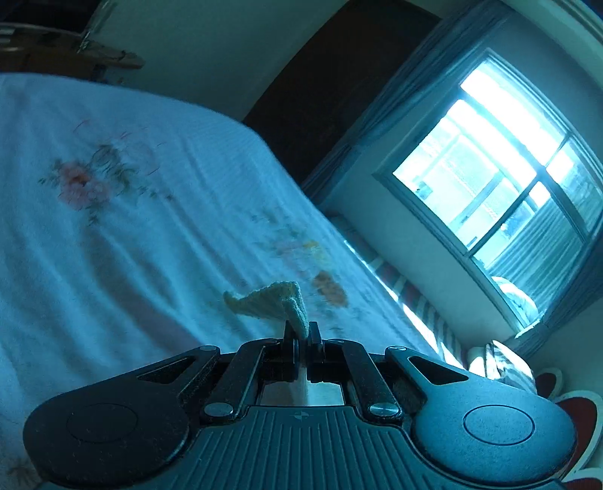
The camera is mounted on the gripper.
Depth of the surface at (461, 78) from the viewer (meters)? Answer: 1.47m
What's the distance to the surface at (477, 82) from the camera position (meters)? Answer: 1.47m
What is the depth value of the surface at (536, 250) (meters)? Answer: 1.52m
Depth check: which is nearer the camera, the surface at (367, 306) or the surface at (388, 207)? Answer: the surface at (367, 306)
